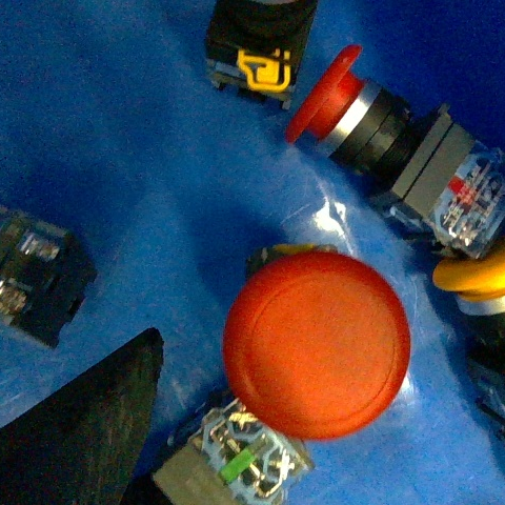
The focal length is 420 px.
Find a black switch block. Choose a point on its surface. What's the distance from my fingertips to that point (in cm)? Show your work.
Where the fingertips would meet: pixel (333, 347), depth ≈ 10.2 cm
Black switch block: pixel (255, 48), depth ≈ 11.9 cm
Forward = object depth - fingertip depth = 11.9 - 10.2 = 1.7 cm
Right of the fingertips ≈ -2.1 cm
Down from the fingertips ≈ -8.1 cm
Total distance = √(forward² + right² + down²) = √(1.7² + (-2.1)² + (-8.1)²) = 8.5 cm
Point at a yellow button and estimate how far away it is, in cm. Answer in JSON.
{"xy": [491, 264], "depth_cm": 13.3}
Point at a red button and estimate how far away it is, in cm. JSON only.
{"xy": [317, 342], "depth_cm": 7.9}
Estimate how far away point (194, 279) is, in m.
0.15
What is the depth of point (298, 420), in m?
0.08
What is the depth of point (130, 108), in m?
0.15
